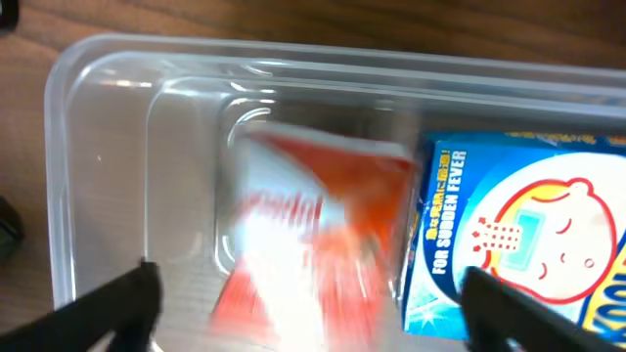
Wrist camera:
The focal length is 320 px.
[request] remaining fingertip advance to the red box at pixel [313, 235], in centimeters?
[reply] 5.3 centimeters
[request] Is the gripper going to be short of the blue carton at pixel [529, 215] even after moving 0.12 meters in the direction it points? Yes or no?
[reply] No
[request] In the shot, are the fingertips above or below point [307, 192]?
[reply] Below
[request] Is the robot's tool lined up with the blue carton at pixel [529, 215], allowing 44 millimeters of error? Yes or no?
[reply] No
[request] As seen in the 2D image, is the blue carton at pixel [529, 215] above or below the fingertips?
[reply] Above
